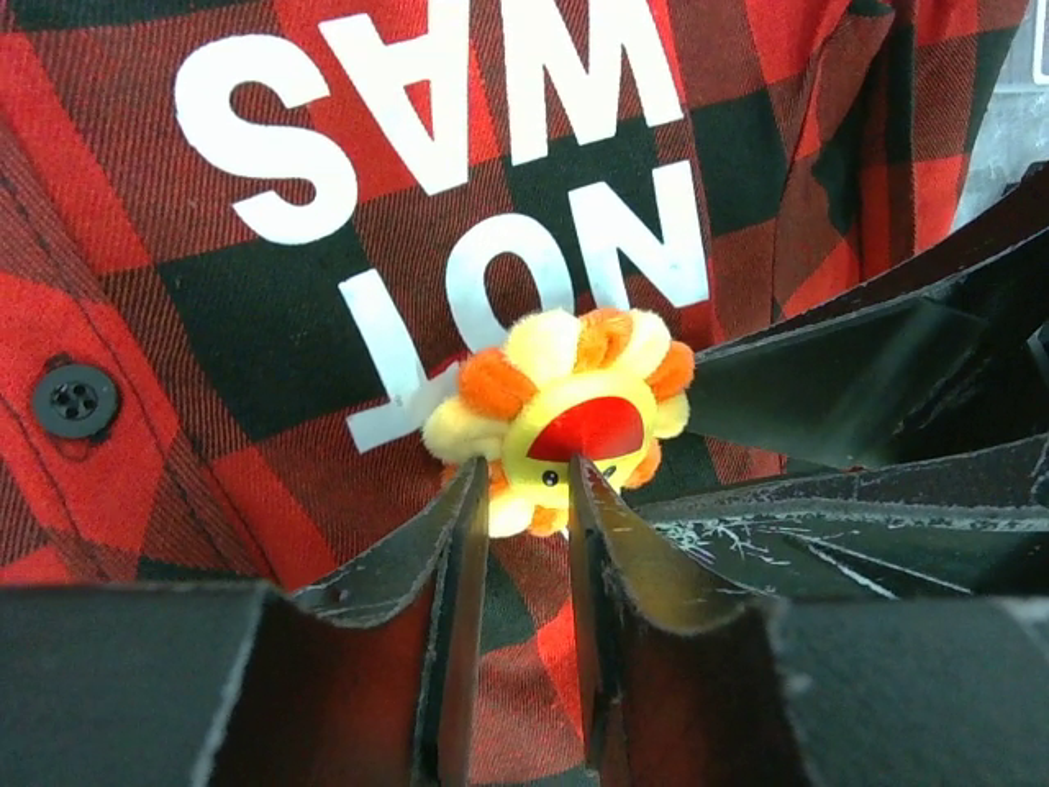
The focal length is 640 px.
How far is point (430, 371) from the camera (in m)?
0.141
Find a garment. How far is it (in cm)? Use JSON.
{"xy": [264, 230], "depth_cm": 11.8}
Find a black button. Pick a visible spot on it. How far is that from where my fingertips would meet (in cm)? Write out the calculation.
Where the fingertips would meet: at (525, 476), depth ≈ 14.9 cm
Black button: at (77, 397), depth ≈ 10.5 cm
Ahead = object depth − fingertip depth = 10.5 − 14.9 = -4.4 cm
Right of the fingertips ≈ -7.3 cm
Down from the fingertips ≈ -1.8 cm
Straight-line distance = √(ahead² + right² + down²) = √((-4.4)² + (-7.3)² + (-1.8)²) = 8.7 cm
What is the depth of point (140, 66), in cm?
10.4
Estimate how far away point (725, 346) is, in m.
0.160
